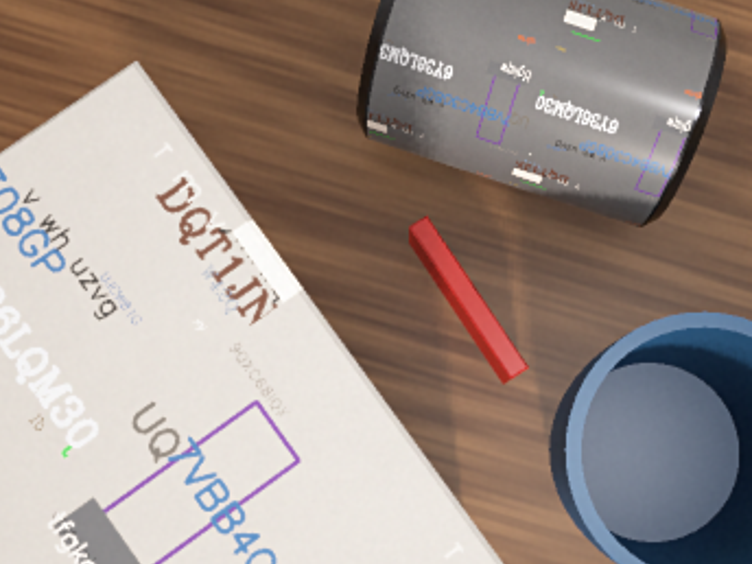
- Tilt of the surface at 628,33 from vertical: 76°
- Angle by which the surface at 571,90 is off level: 22°
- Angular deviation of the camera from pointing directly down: 10°
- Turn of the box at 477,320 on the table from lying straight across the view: 57°
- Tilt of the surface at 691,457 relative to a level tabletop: 0°
